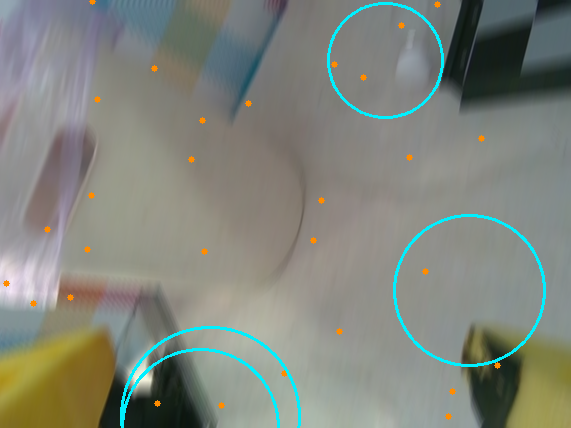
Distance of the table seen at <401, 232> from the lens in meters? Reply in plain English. Depth: 0.328 m.
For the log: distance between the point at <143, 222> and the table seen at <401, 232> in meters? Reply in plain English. Roughly 0.238 m in a straight line.
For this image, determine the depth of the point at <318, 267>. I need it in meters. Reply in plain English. Close to 0.395 m.
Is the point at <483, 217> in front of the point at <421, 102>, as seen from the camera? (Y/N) Y
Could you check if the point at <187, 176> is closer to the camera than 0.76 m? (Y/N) Y
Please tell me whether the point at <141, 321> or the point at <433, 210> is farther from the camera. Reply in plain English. The point at <141, 321> is farther.
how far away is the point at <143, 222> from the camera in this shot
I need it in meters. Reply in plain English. Somewhere near 0.316 m.
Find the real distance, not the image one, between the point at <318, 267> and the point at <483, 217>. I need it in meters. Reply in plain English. It's about 0.177 m.
